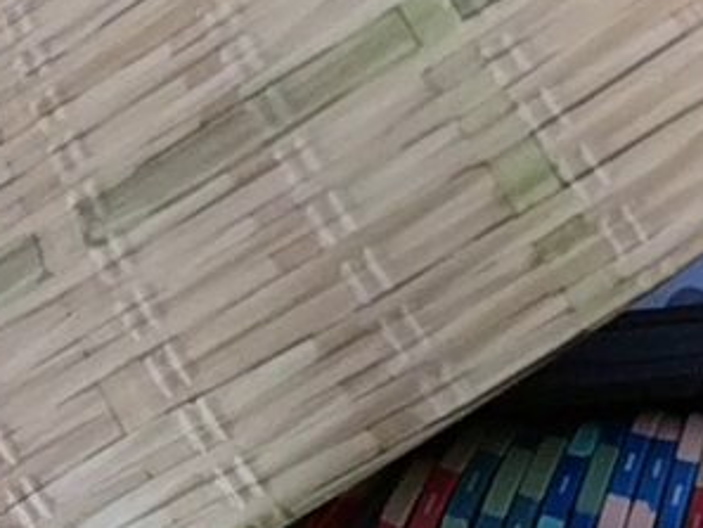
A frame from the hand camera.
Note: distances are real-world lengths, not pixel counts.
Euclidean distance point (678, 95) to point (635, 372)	3 centimetres
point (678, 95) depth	8 centimetres
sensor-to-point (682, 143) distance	8 centimetres
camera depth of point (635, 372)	9 centimetres
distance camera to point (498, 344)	9 centimetres
